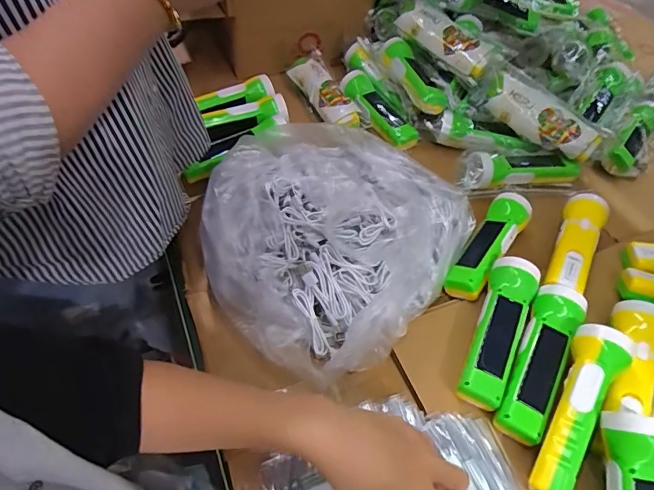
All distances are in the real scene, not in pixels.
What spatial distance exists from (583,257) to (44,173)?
1.825 feet

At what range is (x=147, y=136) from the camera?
1.390 feet

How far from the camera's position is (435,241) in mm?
527

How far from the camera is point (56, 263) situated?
16.45 inches

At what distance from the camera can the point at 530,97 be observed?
67.5 centimetres

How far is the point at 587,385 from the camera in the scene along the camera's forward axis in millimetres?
413

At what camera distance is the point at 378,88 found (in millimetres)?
776

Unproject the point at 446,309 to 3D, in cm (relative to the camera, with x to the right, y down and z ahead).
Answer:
(13.8, 7.4, 51.8)

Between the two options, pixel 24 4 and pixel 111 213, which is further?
pixel 111 213

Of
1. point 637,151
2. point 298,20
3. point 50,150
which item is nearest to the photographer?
point 50,150

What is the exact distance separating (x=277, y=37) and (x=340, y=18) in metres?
0.148

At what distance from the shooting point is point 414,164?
1.925 feet

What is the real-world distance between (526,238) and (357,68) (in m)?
0.418

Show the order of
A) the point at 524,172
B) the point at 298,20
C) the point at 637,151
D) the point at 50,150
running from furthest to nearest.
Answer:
the point at 298,20, the point at 637,151, the point at 524,172, the point at 50,150

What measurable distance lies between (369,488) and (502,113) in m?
0.581

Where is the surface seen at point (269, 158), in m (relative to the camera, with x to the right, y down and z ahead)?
(-0.073, -0.109, 0.566)

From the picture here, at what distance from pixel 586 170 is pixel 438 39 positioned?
0.320 m

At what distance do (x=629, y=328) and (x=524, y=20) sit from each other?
0.631m

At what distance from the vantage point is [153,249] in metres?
0.489

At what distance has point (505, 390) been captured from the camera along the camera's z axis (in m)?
0.433

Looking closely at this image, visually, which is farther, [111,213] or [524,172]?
[524,172]

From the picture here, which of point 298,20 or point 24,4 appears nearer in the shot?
point 24,4

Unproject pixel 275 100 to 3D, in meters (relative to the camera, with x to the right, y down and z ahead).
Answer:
(-0.081, -0.231, 0.717)
